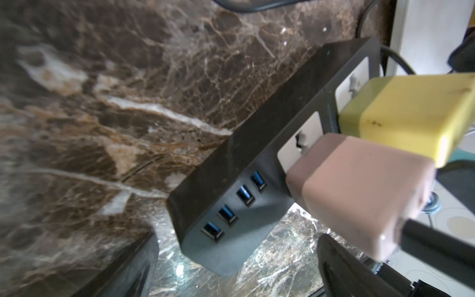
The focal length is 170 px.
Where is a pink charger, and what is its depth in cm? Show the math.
Position in the image: (360, 184)
Endpoints: (329, 227), (385, 145)
Size in pixels = sqrt((385 - 329)^2 + (227 - 145)^2) = 99 px
Real size ≈ 4.2 cm
Depth = focal length * real size / size in pixels = 170 * 4.2 / 99 = 7.2 cm
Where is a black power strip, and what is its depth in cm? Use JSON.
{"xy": [230, 202], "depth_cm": 7.7}
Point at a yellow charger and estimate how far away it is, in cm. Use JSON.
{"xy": [413, 113], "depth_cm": 8.1}
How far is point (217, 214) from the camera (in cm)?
7.5
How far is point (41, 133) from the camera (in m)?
0.061
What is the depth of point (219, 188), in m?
0.076
